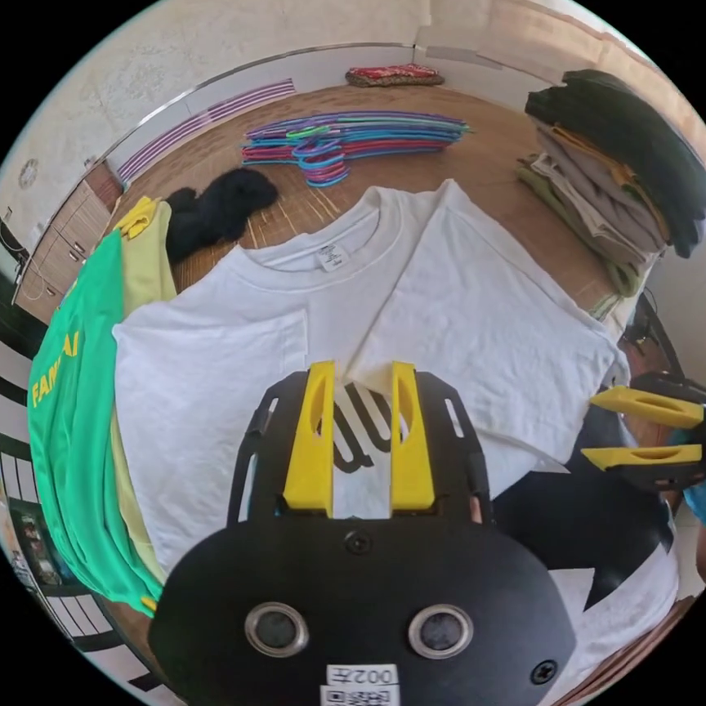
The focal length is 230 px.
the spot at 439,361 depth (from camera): 248 mm
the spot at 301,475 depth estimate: 67 mm
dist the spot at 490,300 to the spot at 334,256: 229 mm
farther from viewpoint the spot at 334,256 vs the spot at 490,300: the spot at 334,256
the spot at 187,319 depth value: 286 mm
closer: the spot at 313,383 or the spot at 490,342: the spot at 313,383
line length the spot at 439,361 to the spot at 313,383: 184 mm
